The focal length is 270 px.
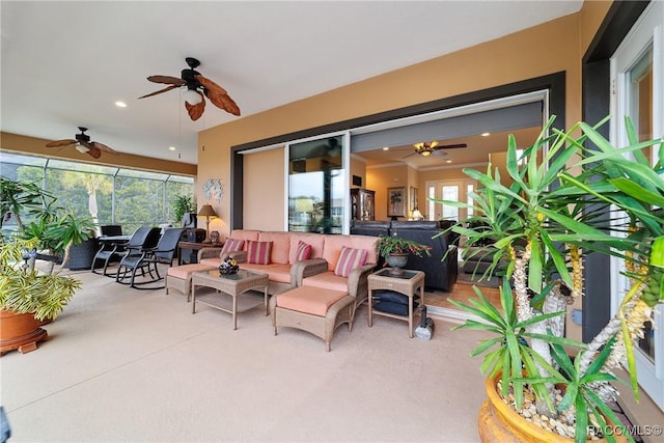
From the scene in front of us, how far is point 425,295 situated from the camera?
378cm

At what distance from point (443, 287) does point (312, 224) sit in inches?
89.8

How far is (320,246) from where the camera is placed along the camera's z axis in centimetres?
383

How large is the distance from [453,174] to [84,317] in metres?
9.70

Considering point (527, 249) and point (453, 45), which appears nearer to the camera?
point (527, 249)

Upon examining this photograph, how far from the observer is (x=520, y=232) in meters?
1.04

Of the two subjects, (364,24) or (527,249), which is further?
(364,24)

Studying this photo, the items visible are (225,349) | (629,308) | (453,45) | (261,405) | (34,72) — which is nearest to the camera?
(629,308)

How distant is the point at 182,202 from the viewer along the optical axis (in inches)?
371

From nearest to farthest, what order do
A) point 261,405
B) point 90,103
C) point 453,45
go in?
point 261,405
point 453,45
point 90,103

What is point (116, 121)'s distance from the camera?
5684 mm

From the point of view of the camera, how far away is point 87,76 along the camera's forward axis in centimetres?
378

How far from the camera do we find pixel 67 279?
2670 mm

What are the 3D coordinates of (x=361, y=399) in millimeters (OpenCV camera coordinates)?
(188, 1137, 1689)

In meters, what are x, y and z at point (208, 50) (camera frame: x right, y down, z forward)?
(-1.47, -2.03, 3.14)

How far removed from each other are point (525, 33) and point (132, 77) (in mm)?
4990

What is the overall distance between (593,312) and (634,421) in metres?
1.45

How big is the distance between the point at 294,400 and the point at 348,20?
3319 millimetres

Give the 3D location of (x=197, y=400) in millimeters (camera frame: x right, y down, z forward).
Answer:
(-845, 1129, 1668)

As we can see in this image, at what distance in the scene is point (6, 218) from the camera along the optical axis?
105 inches

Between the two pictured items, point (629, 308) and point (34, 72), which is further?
point (34, 72)

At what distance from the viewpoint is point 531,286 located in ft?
2.92

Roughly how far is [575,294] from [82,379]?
2.96 metres
